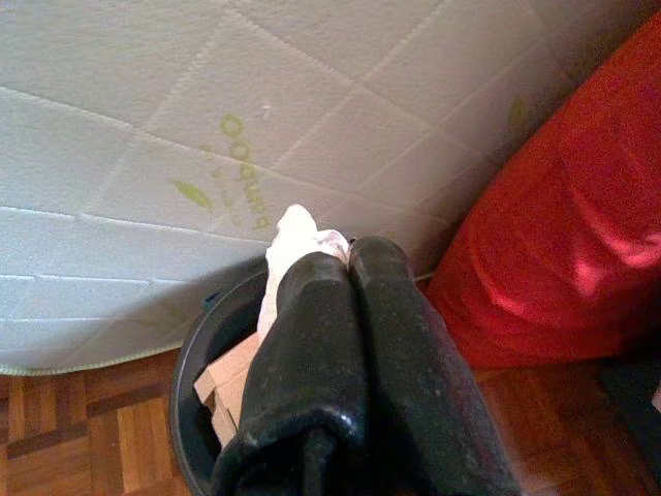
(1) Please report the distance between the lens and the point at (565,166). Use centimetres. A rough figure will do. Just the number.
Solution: 31
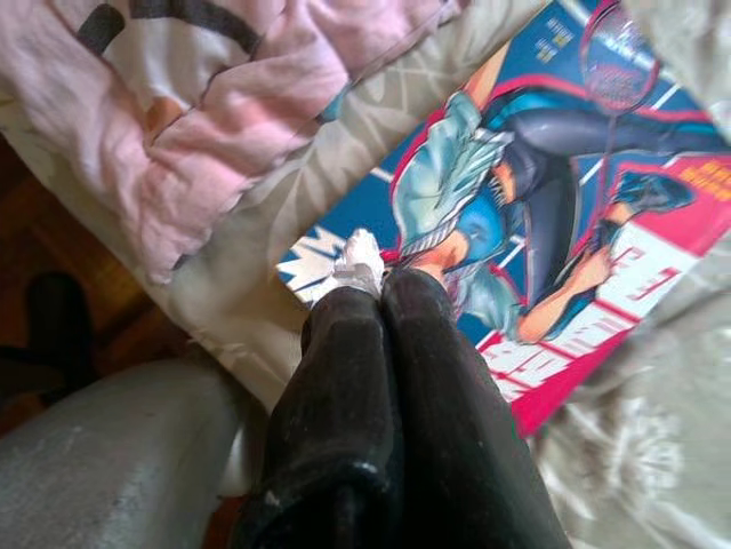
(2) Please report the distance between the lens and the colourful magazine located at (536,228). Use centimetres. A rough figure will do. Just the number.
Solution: 21
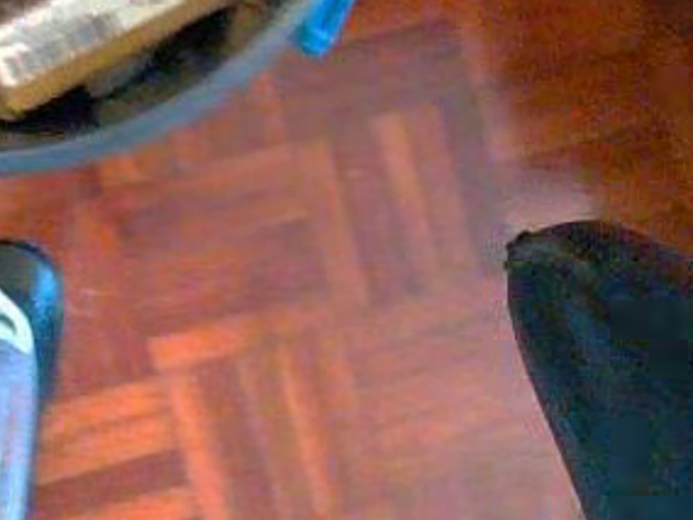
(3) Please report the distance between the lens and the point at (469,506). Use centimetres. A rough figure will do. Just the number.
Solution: 70
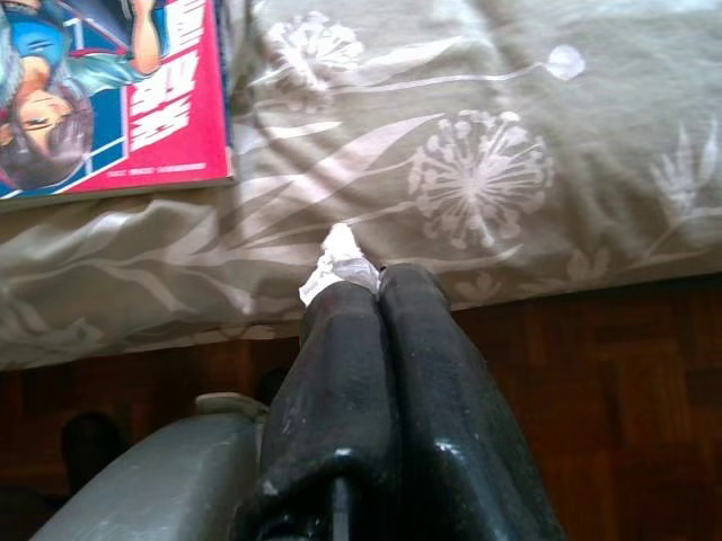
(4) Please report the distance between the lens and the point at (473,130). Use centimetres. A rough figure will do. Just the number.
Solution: 25
